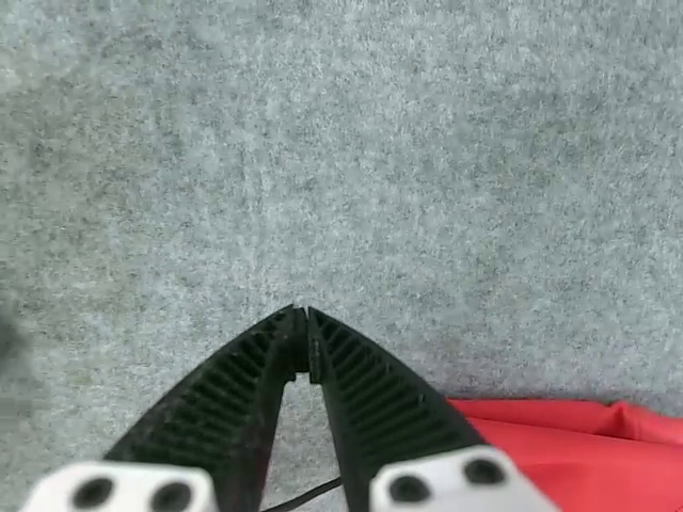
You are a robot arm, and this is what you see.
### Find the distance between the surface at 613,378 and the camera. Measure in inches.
It's 10.7 in away.

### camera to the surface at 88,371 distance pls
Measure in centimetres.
It's roughly 24.6 cm from the lens.

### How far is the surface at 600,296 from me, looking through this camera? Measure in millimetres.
Its depth is about 260 mm.

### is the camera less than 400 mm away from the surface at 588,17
Yes

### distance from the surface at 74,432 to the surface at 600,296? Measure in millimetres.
Close to 286 mm.

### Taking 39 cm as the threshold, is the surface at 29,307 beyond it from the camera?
No

